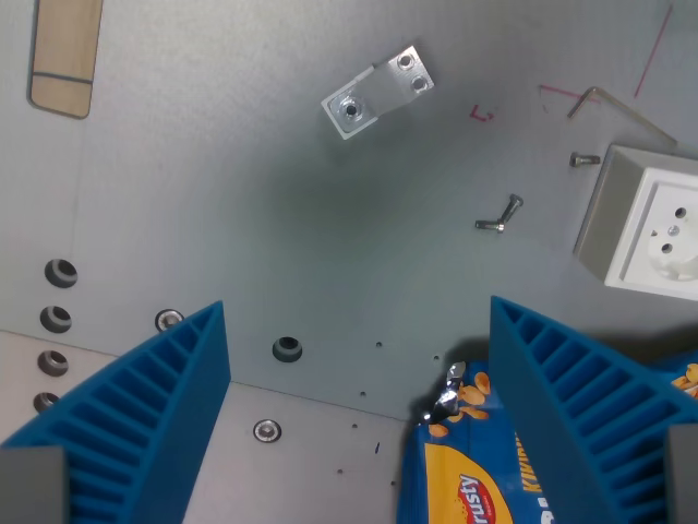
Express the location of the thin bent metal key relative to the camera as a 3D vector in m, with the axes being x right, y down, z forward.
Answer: (0.129, -0.077, 0.312)
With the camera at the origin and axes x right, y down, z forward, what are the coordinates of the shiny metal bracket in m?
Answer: (0.012, -0.082, 0.292)
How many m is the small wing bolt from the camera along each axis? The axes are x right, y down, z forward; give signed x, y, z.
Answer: (0.079, -0.034, 0.331)
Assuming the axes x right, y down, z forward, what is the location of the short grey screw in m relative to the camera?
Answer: (0.112, -0.056, 0.319)
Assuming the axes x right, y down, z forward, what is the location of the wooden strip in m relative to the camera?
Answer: (-0.127, -0.099, 0.298)
